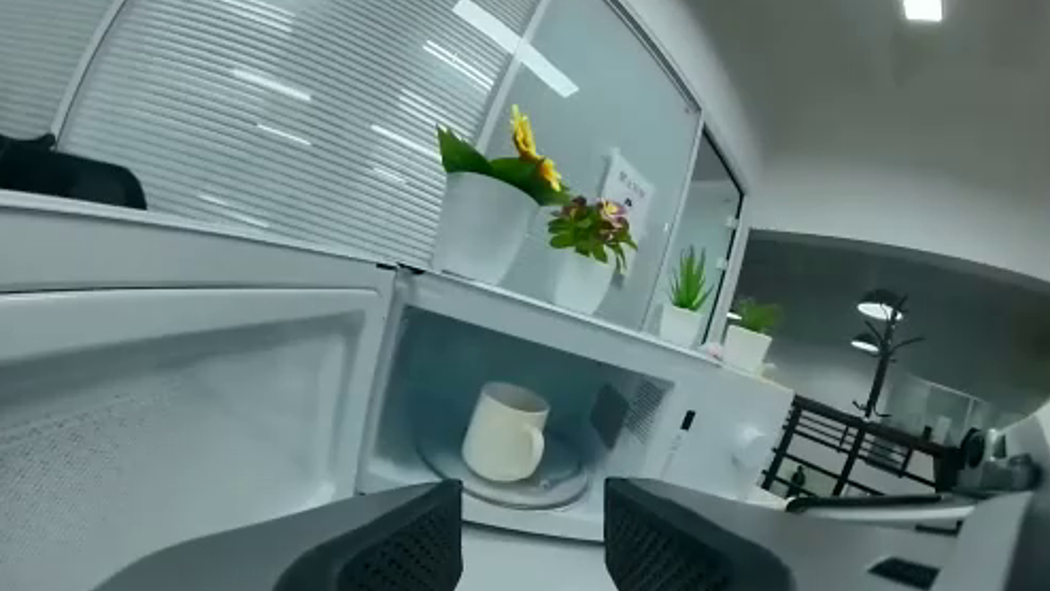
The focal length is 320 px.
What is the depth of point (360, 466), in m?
0.28
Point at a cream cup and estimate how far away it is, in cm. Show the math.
Location: (504, 434)
Edges: (468, 423), (543, 445)
Size in the image = √((543 - 468)² + (445 - 423)²) = 78 px
Real size ≈ 8.5 cm
Depth = focal length · real size / size in the image = 320 · 8.5 / 78 = 34.9 cm
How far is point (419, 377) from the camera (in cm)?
51.0
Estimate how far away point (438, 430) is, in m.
0.41
